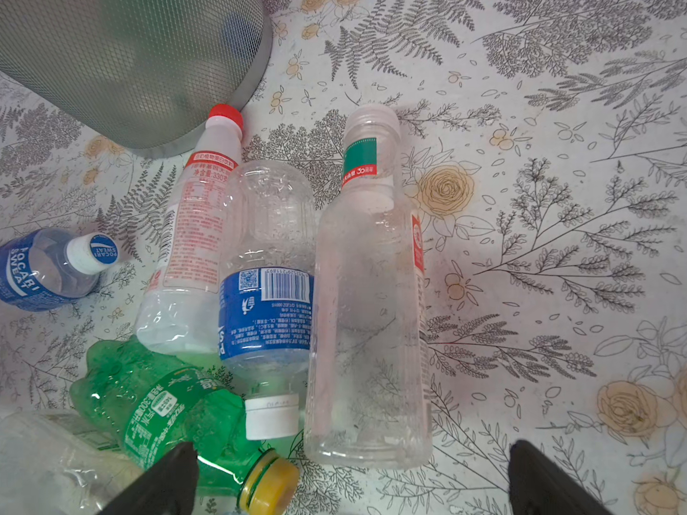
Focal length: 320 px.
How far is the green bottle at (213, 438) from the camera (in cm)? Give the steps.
Physical size: about 14.9 cm
Edge pixels: (86, 376), (297, 480)
Size in pixels = sqrt((297 - 86)^2 + (480 - 376)^2) = 235 px
Depth = focal length * physical size / size in pixels = 320 * 14.9 / 235 = 20.3 cm
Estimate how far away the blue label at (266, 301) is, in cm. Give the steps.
Physical size: about 4.4 cm
Edge pixels: (266, 267), (266, 349)
Size in pixels = 349 - 267 = 82 px
Depth = focal length * physical size / size in pixels = 320 * 4.4 / 82 = 17.2 cm
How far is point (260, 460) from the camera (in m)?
0.180
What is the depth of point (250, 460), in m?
0.183
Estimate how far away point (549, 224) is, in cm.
20.6
